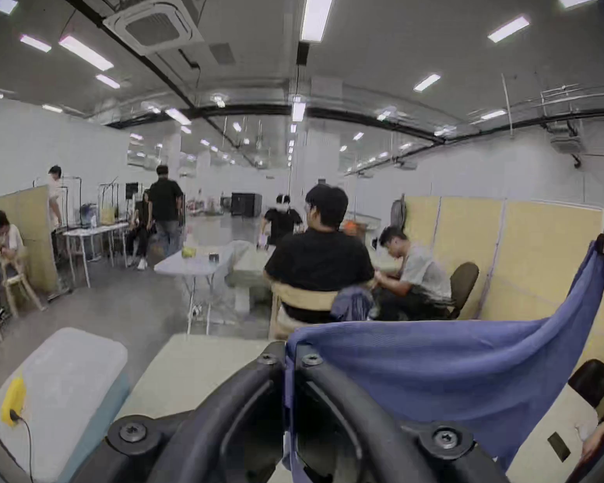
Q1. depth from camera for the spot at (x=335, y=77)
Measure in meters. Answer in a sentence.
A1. From where the picture was taken, the spot at (x=335, y=77) is about 5.647 meters away.

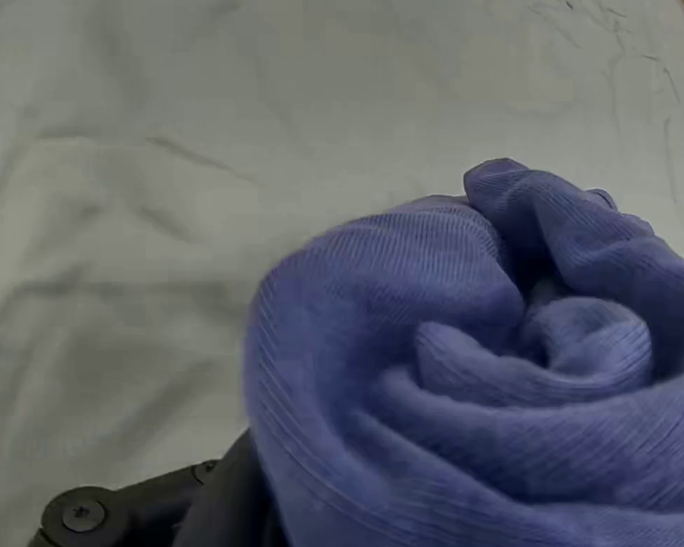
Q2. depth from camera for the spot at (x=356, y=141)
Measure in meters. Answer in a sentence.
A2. From where the picture was taken, the spot at (x=356, y=141) is about 0.155 meters away.

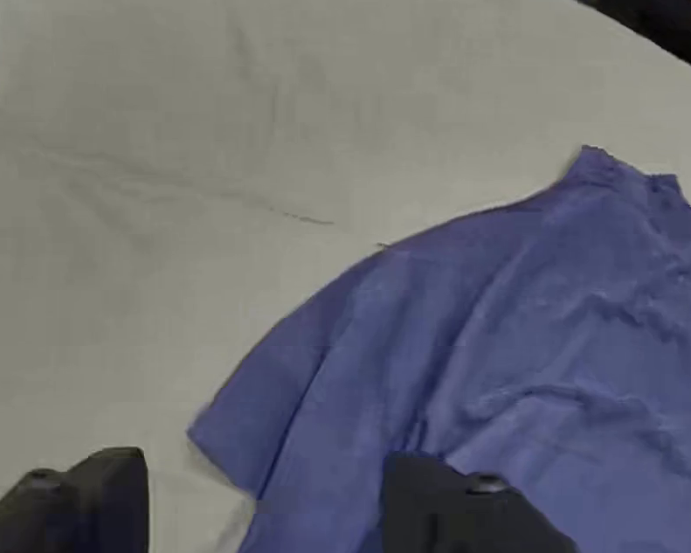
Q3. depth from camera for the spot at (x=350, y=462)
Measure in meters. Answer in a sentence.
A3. From where the picture was taken, the spot at (x=350, y=462) is about 0.243 meters away.

